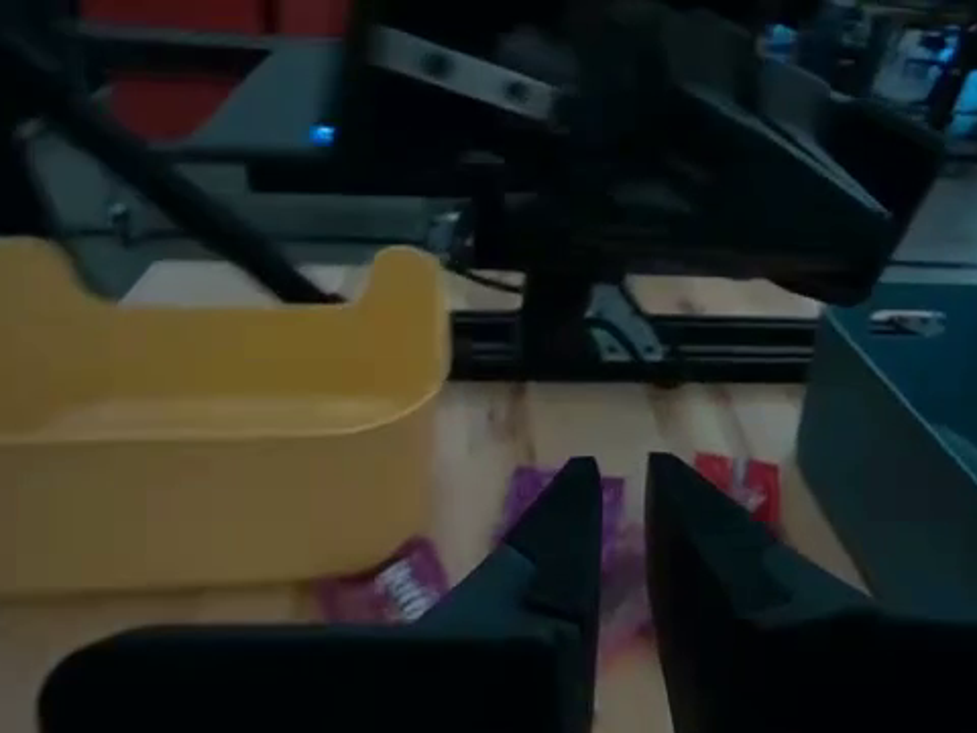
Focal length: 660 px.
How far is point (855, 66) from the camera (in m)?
4.136
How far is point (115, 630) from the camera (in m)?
0.313
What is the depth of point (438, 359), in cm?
31.6
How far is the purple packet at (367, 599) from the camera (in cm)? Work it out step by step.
Actual size ≈ 6.1 cm
Edge pixels: (327, 618), (441, 566)
Apparent size = √((441 − 327)² + (618 − 566)²) = 125 px
Distance = focal length × actual size / apparent size = 660 × 6.1 / 125 = 32.2 cm
